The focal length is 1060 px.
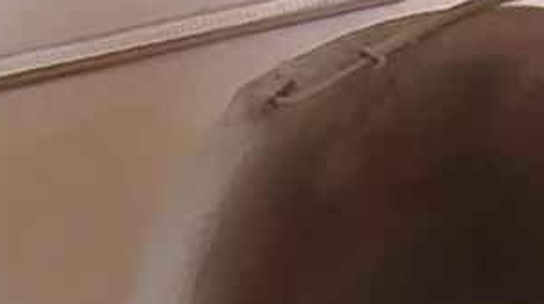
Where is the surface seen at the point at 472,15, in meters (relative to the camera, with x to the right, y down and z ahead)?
(0.069, -0.047, 0.362)

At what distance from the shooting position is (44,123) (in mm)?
519

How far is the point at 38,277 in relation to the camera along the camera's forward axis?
48.6cm

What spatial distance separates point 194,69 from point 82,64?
56 mm

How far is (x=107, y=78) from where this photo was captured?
0.529m

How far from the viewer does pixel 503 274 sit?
40.3 cm

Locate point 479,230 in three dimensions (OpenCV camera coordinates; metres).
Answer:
(0.079, 0.030, 0.403)

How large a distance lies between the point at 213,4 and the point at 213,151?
0.748 ft

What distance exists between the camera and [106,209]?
503 mm

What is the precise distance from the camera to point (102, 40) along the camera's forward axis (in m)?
0.533

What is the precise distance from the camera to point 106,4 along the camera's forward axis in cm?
54.7

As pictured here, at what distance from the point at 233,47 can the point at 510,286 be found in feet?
0.669

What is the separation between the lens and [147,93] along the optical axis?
52.9cm

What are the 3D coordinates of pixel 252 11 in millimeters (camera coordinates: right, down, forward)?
(-10, -72, 542)

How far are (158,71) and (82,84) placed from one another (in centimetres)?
3.8

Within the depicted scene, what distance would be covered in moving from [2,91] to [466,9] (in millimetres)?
256

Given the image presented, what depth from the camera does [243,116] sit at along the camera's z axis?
0.339 meters
